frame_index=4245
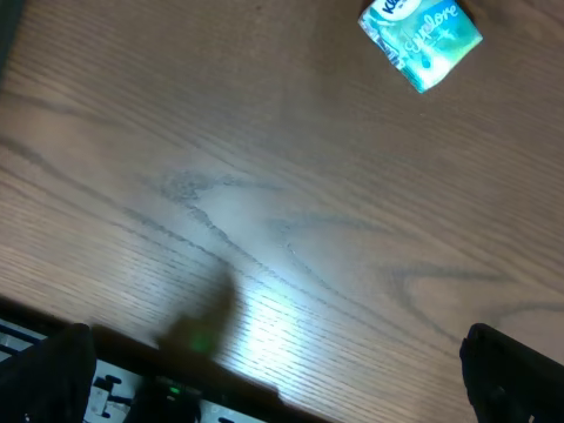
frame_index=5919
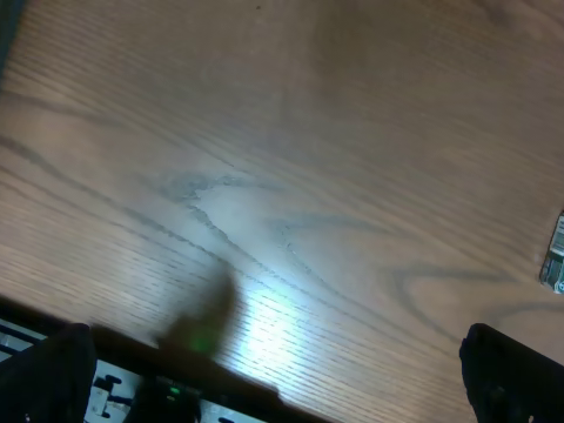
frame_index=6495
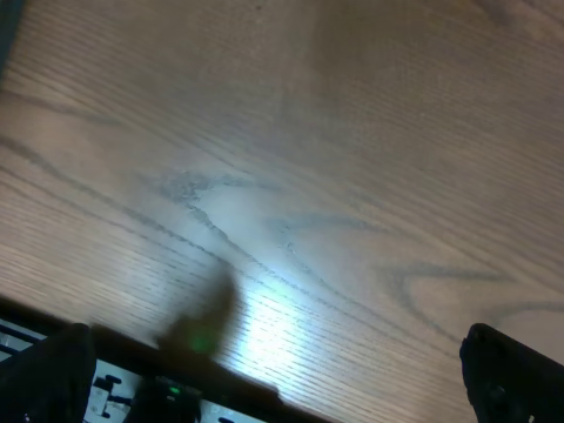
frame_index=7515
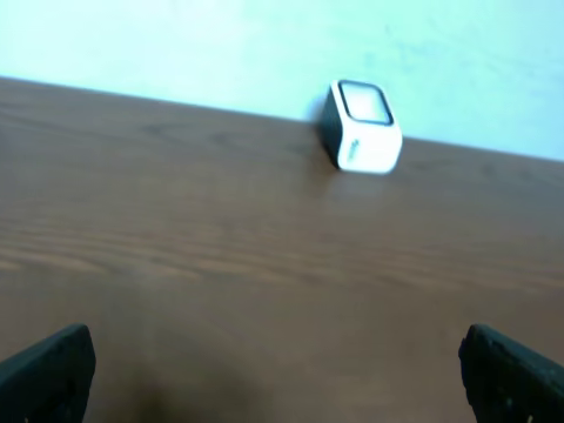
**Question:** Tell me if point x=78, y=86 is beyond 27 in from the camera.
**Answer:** No

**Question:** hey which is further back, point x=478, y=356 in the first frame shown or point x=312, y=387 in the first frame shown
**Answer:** Point x=312, y=387 in the first frame shown

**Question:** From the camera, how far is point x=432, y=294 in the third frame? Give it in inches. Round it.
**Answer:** Approximately 14 in

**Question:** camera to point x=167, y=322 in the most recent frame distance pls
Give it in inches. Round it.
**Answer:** Approximately 11 in

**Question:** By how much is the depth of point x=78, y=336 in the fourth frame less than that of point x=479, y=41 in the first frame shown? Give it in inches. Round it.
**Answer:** 8 in

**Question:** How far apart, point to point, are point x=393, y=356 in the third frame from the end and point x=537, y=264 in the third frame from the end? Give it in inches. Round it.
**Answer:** Approximately 6 in

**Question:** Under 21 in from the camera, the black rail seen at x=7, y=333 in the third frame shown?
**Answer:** Yes

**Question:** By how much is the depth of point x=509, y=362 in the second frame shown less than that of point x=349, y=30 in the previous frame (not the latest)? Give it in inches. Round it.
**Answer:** 9 in

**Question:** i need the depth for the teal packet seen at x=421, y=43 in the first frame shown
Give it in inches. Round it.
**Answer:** Approximately 11 in

